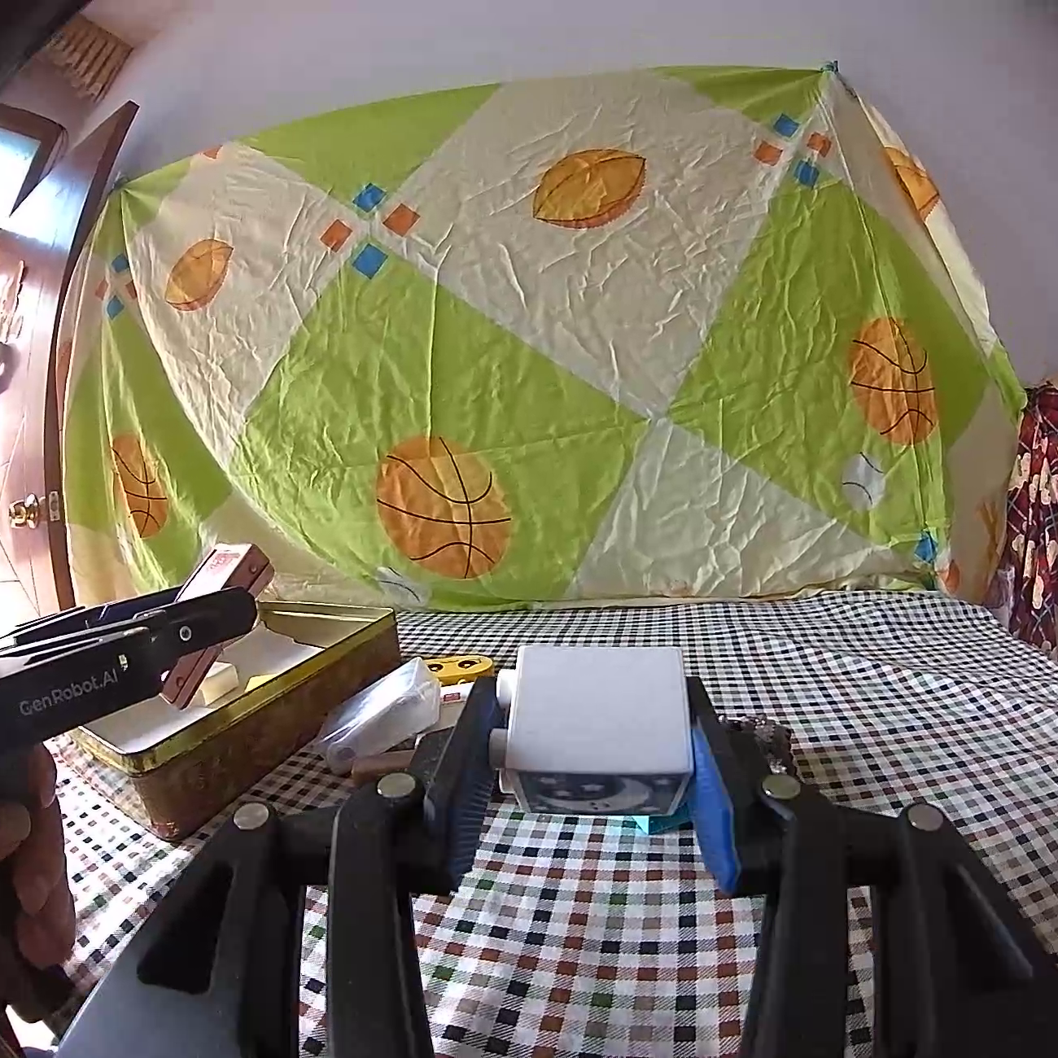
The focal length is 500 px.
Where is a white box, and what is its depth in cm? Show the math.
Pixel: (599, 719)
Edge pixels: (505, 729), (691, 732)
Size in the image = √((691 − 505)² + (732 − 729)²) = 186 px
Physical size ≈ 3.8 cm
Depth = focal length × physical size ÷ size in the image = 500 × 3.8 ÷ 186 = 10.2 cm
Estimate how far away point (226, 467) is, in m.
0.534
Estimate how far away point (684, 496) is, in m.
0.528
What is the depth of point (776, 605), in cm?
52.1
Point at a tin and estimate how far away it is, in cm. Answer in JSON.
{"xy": [253, 725], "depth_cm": 23.4}
